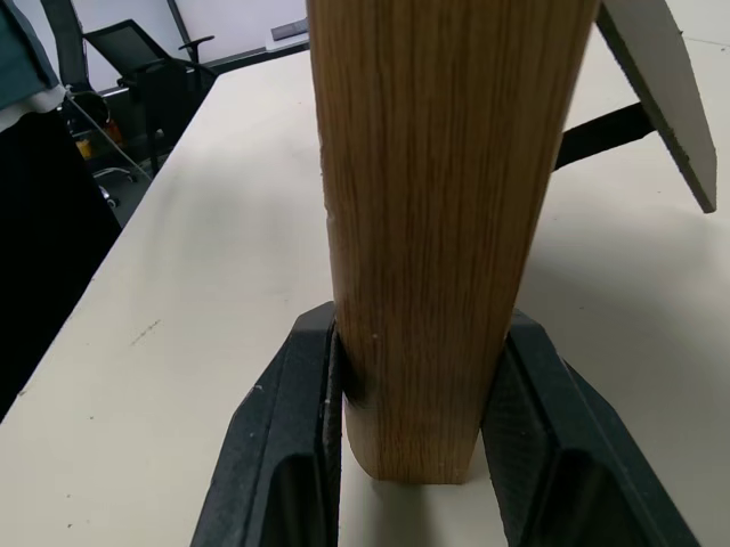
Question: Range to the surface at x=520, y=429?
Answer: That's 6.5 centimetres.

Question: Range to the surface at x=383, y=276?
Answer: That's 6.4 centimetres.

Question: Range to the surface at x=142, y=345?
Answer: That's 16.5 centimetres.

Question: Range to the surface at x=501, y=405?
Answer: That's 7.3 centimetres.

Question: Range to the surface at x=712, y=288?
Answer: That's 12.6 centimetres.

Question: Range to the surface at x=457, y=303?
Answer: That's 6.5 centimetres.

